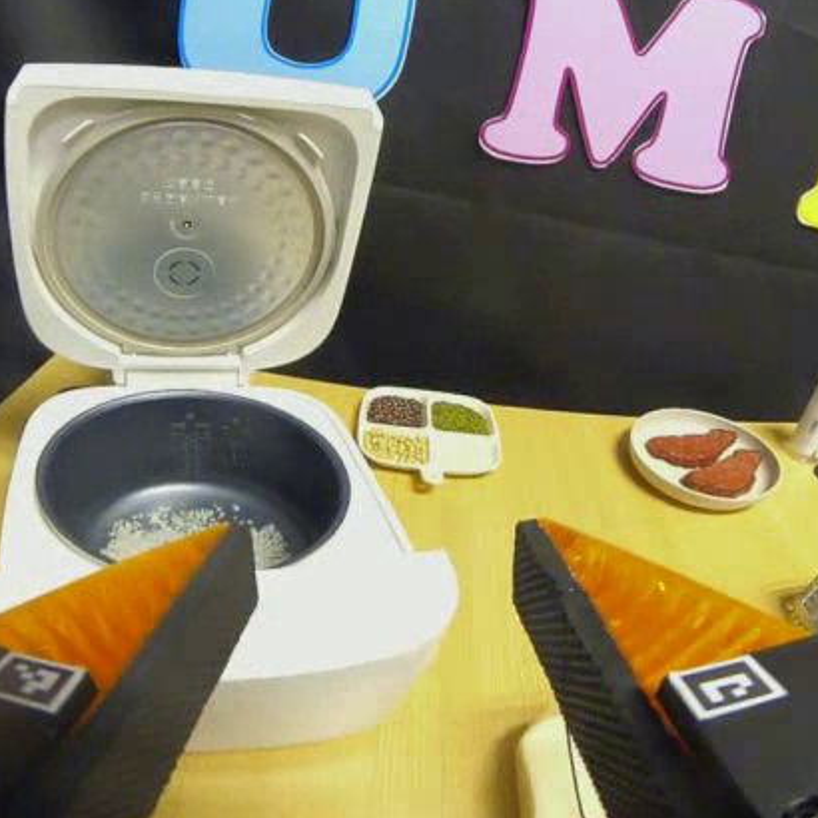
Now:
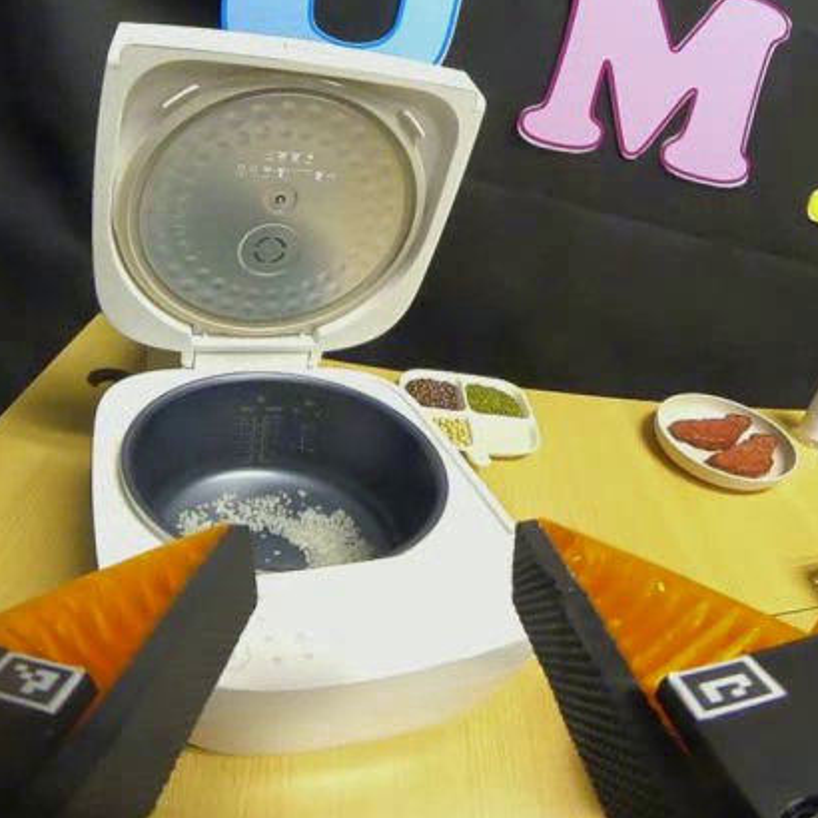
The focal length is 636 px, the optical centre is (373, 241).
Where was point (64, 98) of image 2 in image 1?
hidden
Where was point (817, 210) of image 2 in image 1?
[807, 213]
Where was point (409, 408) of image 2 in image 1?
[338, 424]
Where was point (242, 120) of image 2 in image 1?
[138, 151]
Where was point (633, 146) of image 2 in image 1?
[602, 155]
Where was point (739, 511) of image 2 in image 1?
[714, 532]
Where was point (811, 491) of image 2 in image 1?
[795, 509]
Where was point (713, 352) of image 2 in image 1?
[705, 364]
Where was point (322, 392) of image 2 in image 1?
[243, 409]
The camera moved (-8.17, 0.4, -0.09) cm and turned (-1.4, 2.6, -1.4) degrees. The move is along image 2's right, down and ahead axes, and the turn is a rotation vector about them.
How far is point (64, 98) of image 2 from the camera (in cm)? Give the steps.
In image 1: hidden, so can't triangulate
Depth ≈ 69.1 cm
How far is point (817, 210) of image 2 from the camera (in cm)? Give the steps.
In image 1: (807, 213)
Lens distortion: too large to triangulate
Depth ≈ 82.0 cm
